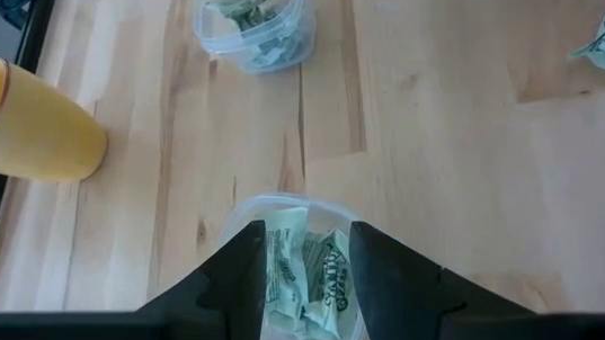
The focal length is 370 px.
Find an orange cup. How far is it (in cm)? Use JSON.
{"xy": [16, 131], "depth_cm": 26.9}
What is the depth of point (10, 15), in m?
0.499
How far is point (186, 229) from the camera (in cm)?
28.0
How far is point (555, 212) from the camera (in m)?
0.183
